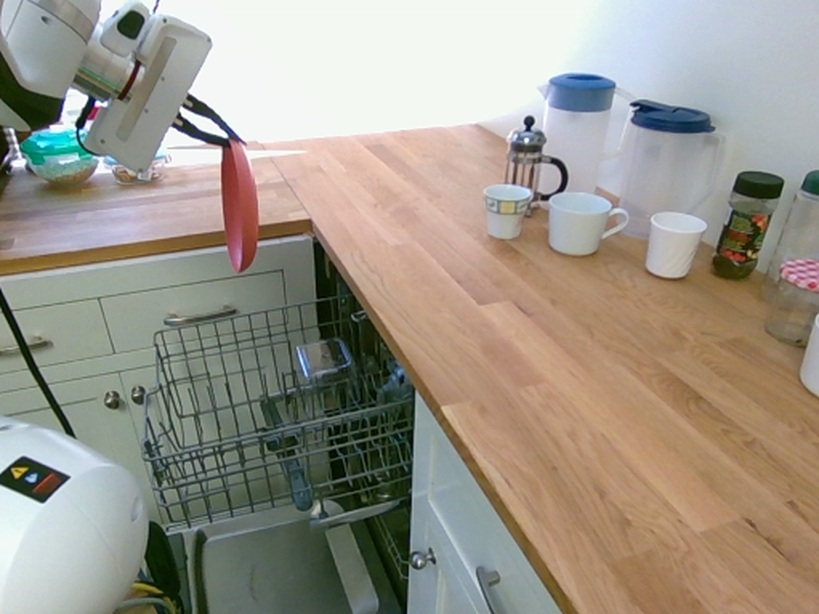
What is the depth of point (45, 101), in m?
0.63
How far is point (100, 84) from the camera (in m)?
0.73
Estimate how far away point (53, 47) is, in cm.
61.7
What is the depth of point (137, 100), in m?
0.78
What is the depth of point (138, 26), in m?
0.73
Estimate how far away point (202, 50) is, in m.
0.78
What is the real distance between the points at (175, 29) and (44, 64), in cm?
19.6
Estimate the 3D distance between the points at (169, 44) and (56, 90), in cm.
18.5
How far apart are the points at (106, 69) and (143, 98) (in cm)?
6.2
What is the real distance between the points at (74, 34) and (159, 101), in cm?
16.4
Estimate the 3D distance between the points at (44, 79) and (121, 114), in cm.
16.6
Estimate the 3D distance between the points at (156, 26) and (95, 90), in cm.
10.6
